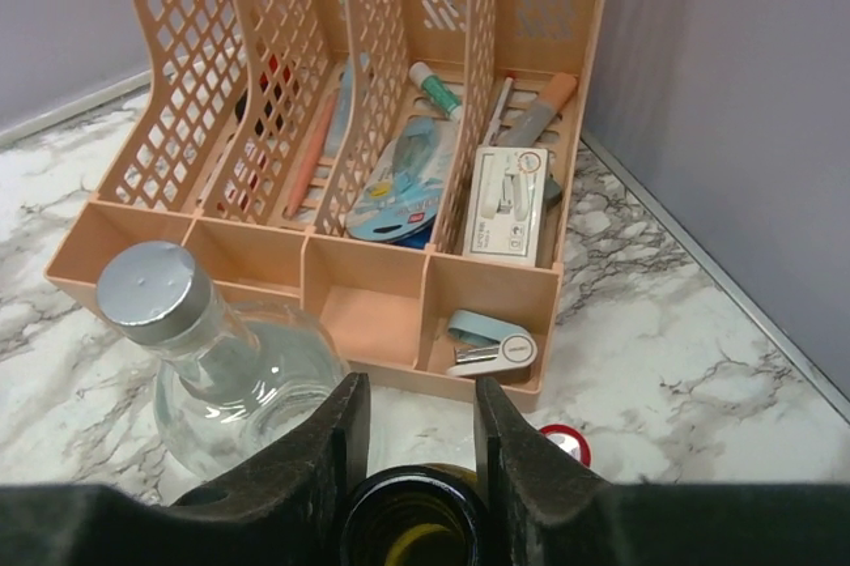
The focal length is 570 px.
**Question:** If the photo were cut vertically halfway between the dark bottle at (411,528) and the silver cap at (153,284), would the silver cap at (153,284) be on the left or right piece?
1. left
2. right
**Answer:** 1

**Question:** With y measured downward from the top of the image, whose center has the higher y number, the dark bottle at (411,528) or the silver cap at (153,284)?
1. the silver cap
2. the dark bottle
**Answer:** 2

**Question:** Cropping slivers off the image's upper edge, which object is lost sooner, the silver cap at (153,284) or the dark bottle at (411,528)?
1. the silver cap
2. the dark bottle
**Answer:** 1

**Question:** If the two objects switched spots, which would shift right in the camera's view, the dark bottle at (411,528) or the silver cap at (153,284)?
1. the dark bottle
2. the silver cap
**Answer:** 2

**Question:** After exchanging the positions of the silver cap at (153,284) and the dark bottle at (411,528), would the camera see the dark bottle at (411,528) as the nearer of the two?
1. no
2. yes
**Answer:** 1

